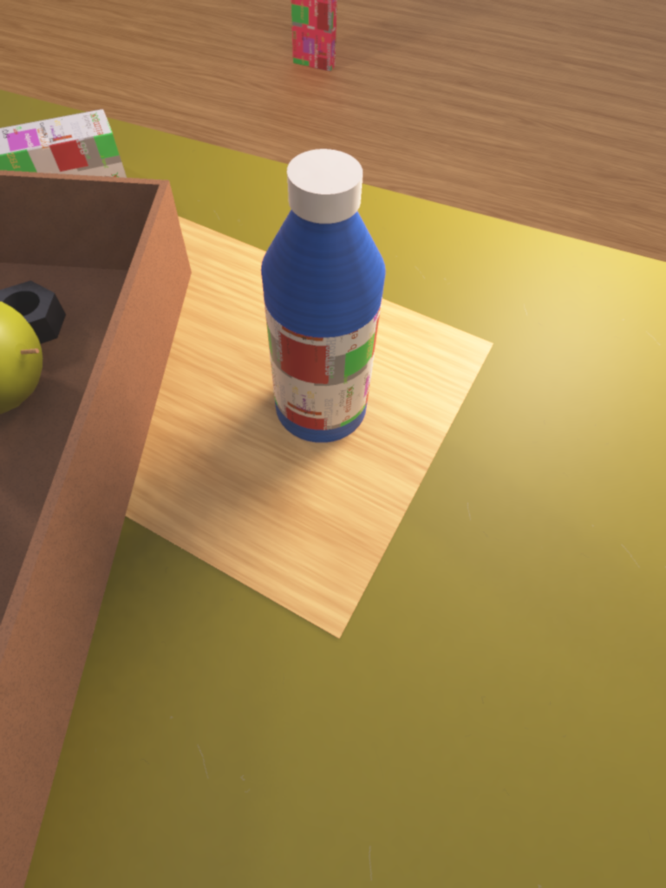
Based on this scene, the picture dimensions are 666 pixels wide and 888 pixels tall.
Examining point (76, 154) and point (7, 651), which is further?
point (76, 154)

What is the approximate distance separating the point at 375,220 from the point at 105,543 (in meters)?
0.329

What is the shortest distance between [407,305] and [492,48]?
2.803m

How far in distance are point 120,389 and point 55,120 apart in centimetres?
28.6

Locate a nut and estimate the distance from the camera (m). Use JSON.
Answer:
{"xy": [43, 316], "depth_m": 0.355}

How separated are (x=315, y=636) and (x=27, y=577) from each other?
0.447ft

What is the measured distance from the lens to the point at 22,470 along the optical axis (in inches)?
12.58

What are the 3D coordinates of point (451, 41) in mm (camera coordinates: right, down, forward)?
(549, -1869, 2535)

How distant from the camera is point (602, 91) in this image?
2335mm

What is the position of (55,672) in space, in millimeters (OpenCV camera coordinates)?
(-122, 100, 240)

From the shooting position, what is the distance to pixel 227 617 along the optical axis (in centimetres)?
28.3

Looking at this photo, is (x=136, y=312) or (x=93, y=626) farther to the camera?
(x=136, y=312)

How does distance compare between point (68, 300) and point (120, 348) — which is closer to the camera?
point (120, 348)

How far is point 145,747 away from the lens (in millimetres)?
252

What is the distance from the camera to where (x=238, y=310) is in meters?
0.395

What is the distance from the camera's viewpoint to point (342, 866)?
231 mm

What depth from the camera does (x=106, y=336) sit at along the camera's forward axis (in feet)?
0.919

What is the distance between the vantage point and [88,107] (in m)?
2.156
